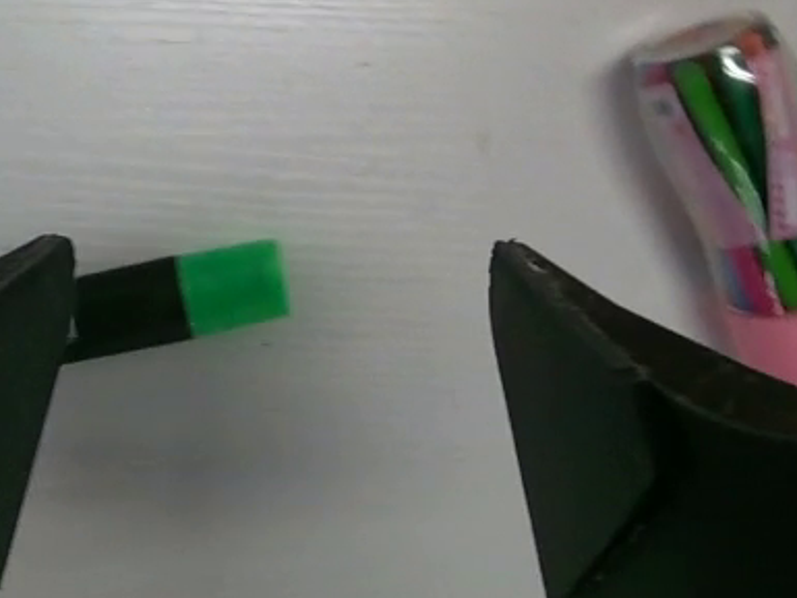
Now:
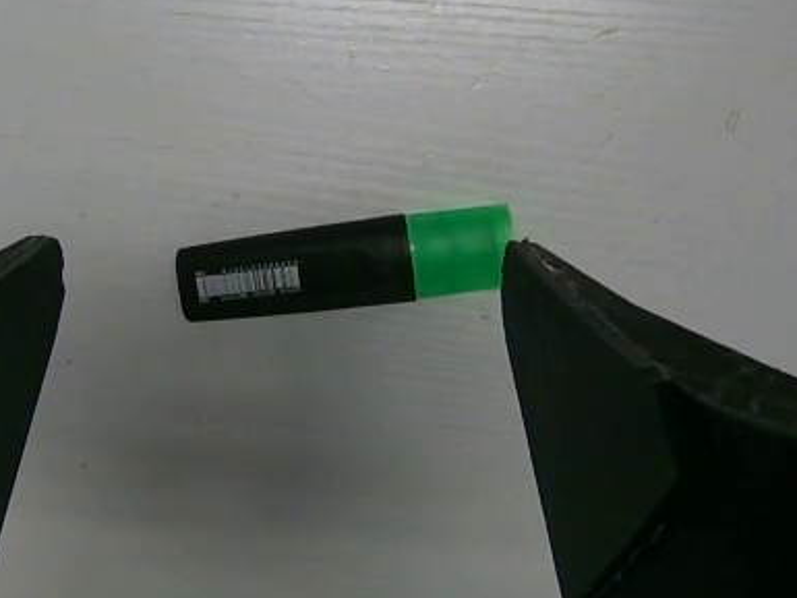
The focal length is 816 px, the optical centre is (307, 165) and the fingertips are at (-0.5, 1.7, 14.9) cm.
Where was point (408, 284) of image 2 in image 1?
[185, 324]
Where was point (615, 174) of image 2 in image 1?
[379, 200]
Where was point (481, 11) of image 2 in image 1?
[241, 49]
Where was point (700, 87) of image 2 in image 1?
[453, 113]
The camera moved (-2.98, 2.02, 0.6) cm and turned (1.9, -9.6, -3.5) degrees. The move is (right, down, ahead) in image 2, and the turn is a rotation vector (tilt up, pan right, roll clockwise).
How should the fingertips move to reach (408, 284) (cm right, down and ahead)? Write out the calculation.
Same point in image 1: (185, 324)
Lens distortion: small
Corrected for the turn = (185, 324) rotated by (-1.9, 9.6, 3.5) degrees = (312, 347)
Shift in x = 312 - 408 = -96 px
Pixels from centre = 312 - 307 = 5 px
Depth = (focal length * move right - pixels from centre * move ahead) / shift = (816 * (-2.98) - 5 * 0.6) / (-96) = (-2431.68 - 3) / (-96) = -2434.68 / (-96) = 25.4 cm
Right of the camera = (x - centre x) * depth / focal length = (408 - 307) * 25.4 / 816 = 3.1 cm
Down from the camera = (y - centre y) * depth / focal length = (284 - 165) * 25.4 / 816 = 3.7 cm
From the fingertips = (right, down, depth) - fingertips = (3.1, 3.7, 25.4) - (-0.5, 1.7, 14.9) = (3.6, 2.0, 10.5) cm
Between the fingers? no
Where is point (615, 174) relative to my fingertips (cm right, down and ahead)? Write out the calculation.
Same point in image 1: (379, 200)
Lens distortion: small
Corrected for the turn = (379, 200) rotated by (-1.9, 9.6, 3.5) degrees = (517, 237)
Shift in x = 517 - 615 = -98 px
Pixels from centre = 517 - 307 = 210 px
Depth = (focal length * move right - pixels from centre * move ahead) / shift = (816 * (-2.98) - 210 * 0.6) / (-98) = (-2431.68 - 126) / (-98) = -2557.68 / (-98) = 26.1 cm
Right of the camera = (x - centre x) * depth / focal length = (615 - 307) * 26.1 / 816 = 9.9 cm
Down from the camera = (y - centre y) * depth / focal length = (174 - 165) * 26.1 / 816 = 0.3 cm
From the fingertips = (right, down, depth) - fingertips = (9.9, 0.3, 26.1) - (-0.5, 1.7, 14.9) = (10.4, -1.4, 11.2) cm
Between the fingers? no
